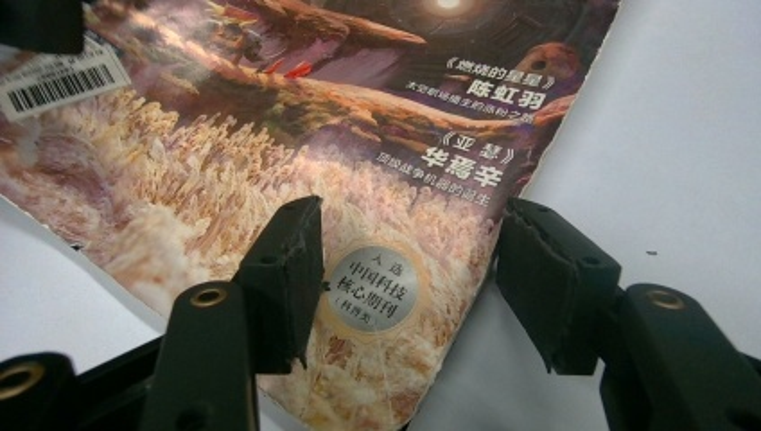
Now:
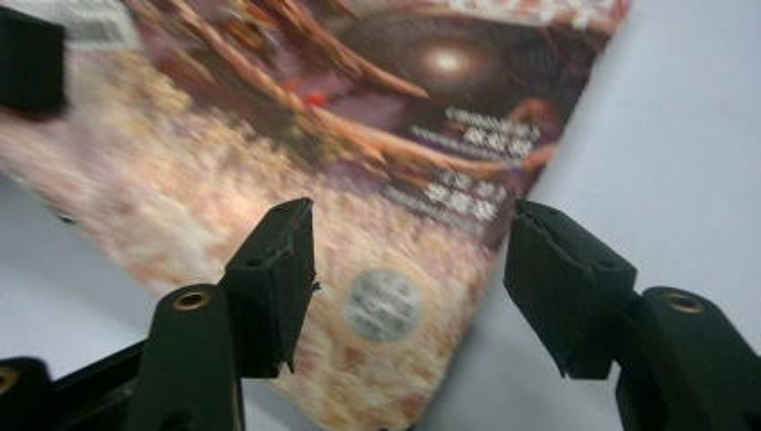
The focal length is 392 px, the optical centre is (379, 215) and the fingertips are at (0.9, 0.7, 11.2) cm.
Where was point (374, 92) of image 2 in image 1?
[364, 48]
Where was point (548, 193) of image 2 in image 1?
[561, 152]
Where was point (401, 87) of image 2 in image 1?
[394, 36]
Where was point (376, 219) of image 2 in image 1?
[366, 191]
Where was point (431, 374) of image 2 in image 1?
[427, 366]
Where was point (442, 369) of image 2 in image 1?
[439, 360]
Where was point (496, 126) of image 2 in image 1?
[504, 77]
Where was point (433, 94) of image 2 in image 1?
[431, 39]
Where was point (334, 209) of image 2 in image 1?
[320, 182]
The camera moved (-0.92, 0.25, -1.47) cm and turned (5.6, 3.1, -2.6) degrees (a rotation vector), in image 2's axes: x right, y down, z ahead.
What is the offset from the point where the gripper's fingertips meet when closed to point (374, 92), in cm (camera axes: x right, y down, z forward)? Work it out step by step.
In image 1: (364, 48)
Lens distortion: small
Without the rotation = (364, 48) rotated by (-5.6, -3.1, 2.6) degrees = (350, 90)
Shift in x = 350 - 374 = -24 px
Pixels from centre = 350 - 379 = -29 px
Depth = (focal length × move right - pixels from centre × move ahead) / shift = (392 × (-0.92) - (-29) × (-1.47)) / (-24) = (-360.64 - 42.63) / (-24) = -403.27 / (-24) = 16.8 cm
Right of the camera = (x - centre x) × depth / focal length = (374 - 379) × 16.8 / 392 = -0.2 cm
Down from the camera = (y - centre y) × depth / focal length = (92 - 215) × 16.8 / 392 = -5.3 cm
Offset = (right, down, depth) - fingertips = (-0.2, -5.3, 16.8) - (0.9, 0.7, 11.2) = (-1.1, -6.0, 5.6) cm
If I closed now, would that point be between the fingertips? no
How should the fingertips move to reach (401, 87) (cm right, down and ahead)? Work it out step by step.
In image 1: (394, 36)
Lens distortion: small
Without the rotation = (394, 36) rotated by (-5.6, -3.1, 2.6) degrees = (380, 81)
Shift in x = 380 - 401 = -21 px
Pixels from centre = 380 - 379 = 1 px
Depth = (focal length × move right - pixels from centre × move ahead) / shift = (392 × (-0.92) - 1 × (-1.47)) / (-21) = (-360.64 - (-1.47)) / (-21) = -359.17 / (-21) = 17.1 cm
Right of the camera = (x - centre x) × depth / focal length = (401 - 379) × 17.1 / 392 = 1.0 cm
Down from the camera = (y - centre y) × depth / focal length = (87 - 215) × 17.1 / 392 = -5.6 cm
Offset = (right, down, depth) - fingertips = (1.0, -5.6, 17.1) - (0.9, 0.7, 11.2) = (0.1, -6.3, 5.9) cm
If I closed now, would that point be between the fingertips? no
